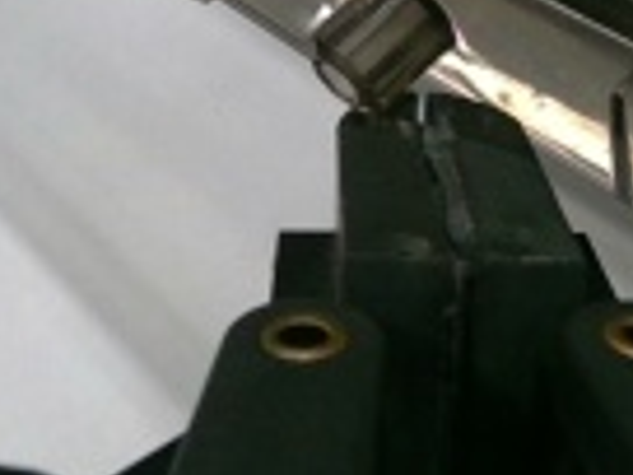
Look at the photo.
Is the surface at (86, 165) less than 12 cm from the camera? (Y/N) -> N
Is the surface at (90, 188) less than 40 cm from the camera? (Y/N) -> Y
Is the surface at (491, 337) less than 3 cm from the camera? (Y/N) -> N
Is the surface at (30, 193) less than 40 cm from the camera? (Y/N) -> Y
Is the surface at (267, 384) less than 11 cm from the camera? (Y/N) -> Y
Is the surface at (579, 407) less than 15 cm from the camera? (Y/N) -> Y
